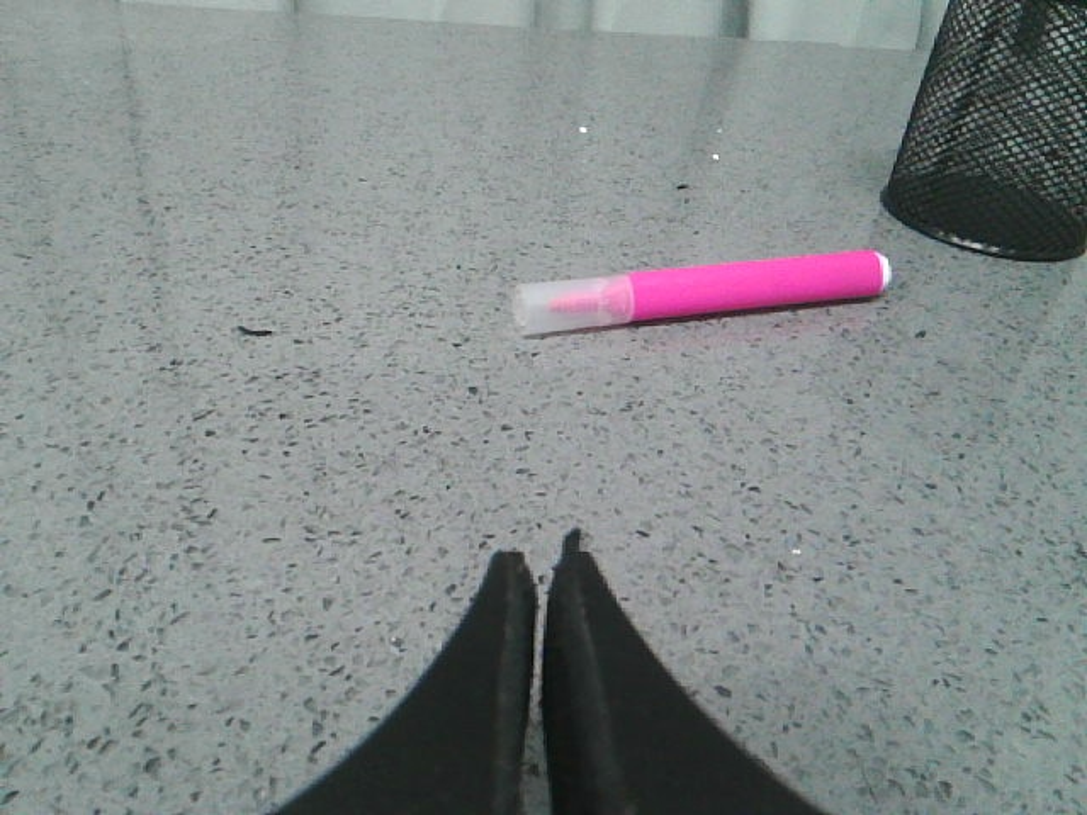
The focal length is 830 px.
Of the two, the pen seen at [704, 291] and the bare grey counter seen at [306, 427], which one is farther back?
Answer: the pen
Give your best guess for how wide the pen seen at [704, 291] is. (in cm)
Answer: 1.6 cm
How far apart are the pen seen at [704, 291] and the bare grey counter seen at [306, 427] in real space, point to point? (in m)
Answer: 0.127 m
